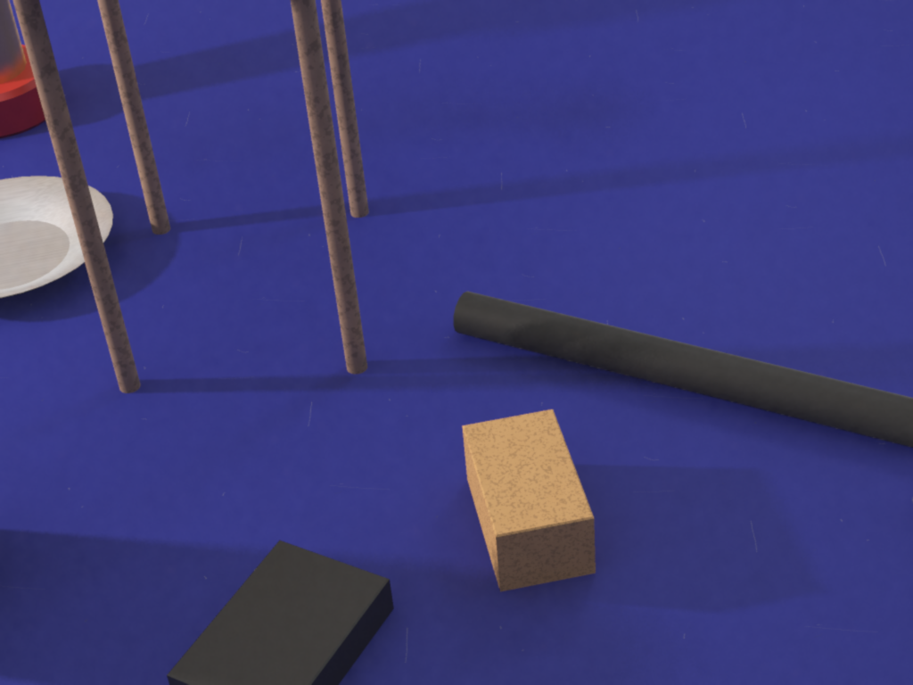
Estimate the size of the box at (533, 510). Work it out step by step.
Physical span: about 8.8 cm
Endpoints: (506, 417), (554, 580)
Span in the image = sqrt((554 - 506)^2 + (580 - 417)^2) = 170 px
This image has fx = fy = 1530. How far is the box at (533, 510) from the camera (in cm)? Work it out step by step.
Depth = focal length * physical span / span in the image = 1530 * 8.8 / 170 = 79.2 cm
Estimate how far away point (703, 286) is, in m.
0.913
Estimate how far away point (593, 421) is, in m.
0.826
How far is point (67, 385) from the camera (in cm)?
88.4
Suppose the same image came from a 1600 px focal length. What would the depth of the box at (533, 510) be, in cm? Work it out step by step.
Depth = focal length * physical span / span in the image = 1600 * 8.8 / 170 = 82.8 cm
